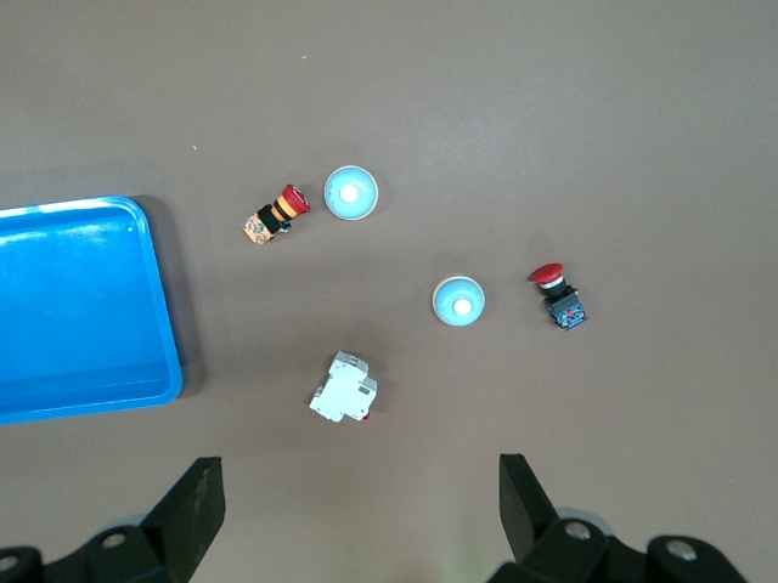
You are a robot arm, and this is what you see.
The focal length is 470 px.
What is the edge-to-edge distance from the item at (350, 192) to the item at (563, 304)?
Approximately 208 millimetres
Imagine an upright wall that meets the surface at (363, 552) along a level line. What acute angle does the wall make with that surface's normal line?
Approximately 0 deg
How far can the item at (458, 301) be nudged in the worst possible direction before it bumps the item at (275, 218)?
Approximately 179 millimetres
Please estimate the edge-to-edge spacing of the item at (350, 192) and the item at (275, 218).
Approximately 18 millimetres
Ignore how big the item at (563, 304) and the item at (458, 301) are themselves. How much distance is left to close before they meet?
Approximately 64 millimetres
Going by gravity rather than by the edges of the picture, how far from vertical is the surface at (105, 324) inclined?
Approximately 89 deg
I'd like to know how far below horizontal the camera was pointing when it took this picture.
Approximately 78 deg
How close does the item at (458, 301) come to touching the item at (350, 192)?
Approximately 124 millimetres
